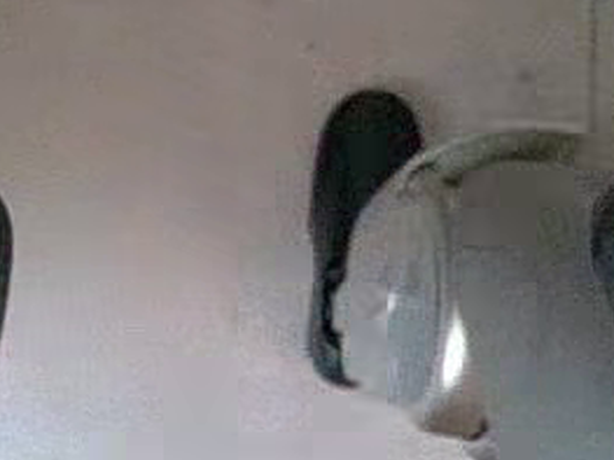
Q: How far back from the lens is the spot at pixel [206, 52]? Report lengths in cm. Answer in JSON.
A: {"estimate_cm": 60}
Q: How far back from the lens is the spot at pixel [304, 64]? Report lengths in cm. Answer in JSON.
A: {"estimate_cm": 61}
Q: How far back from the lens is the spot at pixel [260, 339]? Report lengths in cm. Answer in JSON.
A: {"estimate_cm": 64}
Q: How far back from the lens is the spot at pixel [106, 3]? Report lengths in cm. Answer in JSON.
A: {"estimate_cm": 60}
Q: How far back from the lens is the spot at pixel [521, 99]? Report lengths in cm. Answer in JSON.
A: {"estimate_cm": 62}
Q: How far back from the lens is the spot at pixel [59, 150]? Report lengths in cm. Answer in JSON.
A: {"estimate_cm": 61}
